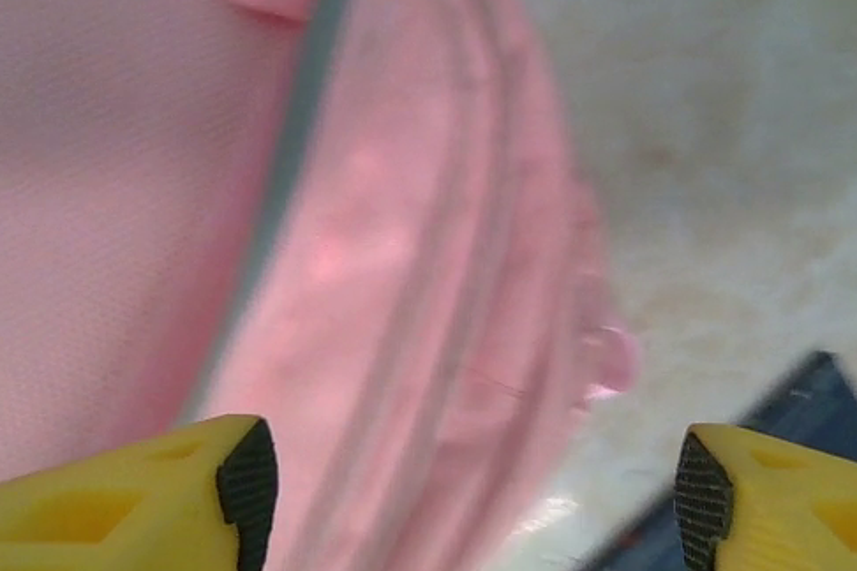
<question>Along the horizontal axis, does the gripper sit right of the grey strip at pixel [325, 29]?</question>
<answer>yes</answer>
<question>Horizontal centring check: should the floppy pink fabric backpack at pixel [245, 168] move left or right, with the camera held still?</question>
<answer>right</answer>
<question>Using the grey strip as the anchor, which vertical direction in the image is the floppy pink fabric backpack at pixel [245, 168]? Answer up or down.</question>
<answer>down</answer>
